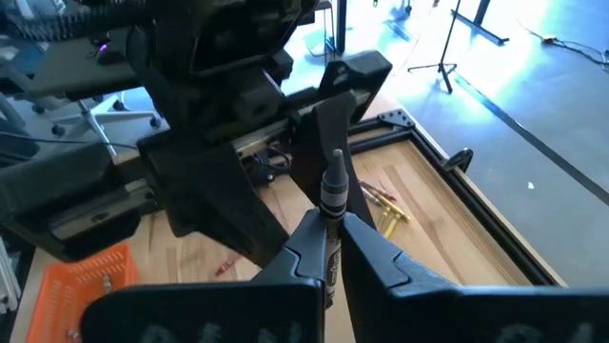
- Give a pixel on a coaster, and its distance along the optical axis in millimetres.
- I'd need a view that shows the coaster, and this one doesn't.
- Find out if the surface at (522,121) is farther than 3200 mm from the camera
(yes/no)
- No
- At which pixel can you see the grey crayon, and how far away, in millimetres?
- (333,206), 94 mm
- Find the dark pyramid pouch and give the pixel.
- This image doesn't seem to have a dark pyramid pouch in it.
